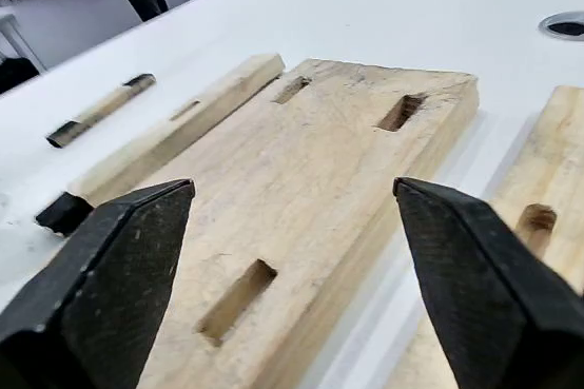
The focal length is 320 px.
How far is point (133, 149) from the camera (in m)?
0.245
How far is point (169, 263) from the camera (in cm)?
8.6
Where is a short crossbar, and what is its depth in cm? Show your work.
Pixel: (99, 105)
Edge pixels: (52, 143), (151, 74)
Size in the image = sqrt((151 - 52)^2 + (143 - 74)^2) = 121 px
Physical size: about 13.7 cm
Depth = focal length * physical size / size in the image = 320 * 13.7 / 121 = 36.2 cm
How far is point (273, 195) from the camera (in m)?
0.168
